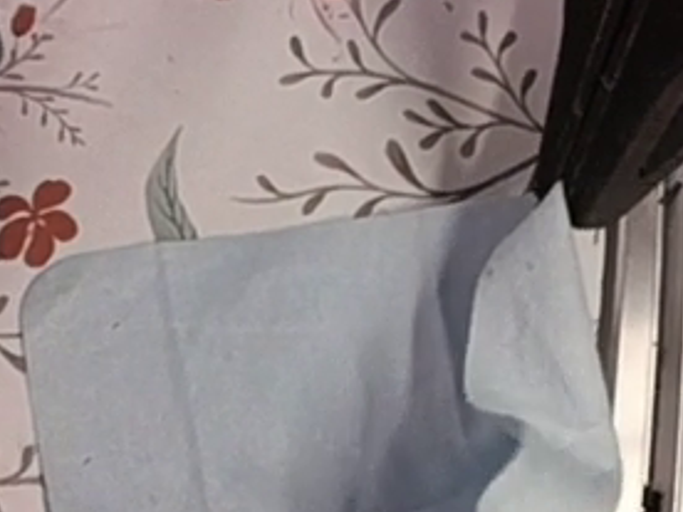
Question: Guess how far the spot at pixel 602,275 is from the lens.
Answer: 7.2 inches

Question: If you measured from the camera, would the spot at pixel 335,453 or the spot at pixel 654,38 be closer?
Answer: The spot at pixel 654,38

Question: What's the z-distance of the spot at pixel 308,510 from the camera?
Answer: 6.0 inches

Question: What is the distance between the camera and the spot at pixel 157,209?
Answer: 6.6 inches

Question: What's the 3D distance the spot at pixel 142,50 to the spot at pixel 335,453?
Answer: 3.7 inches

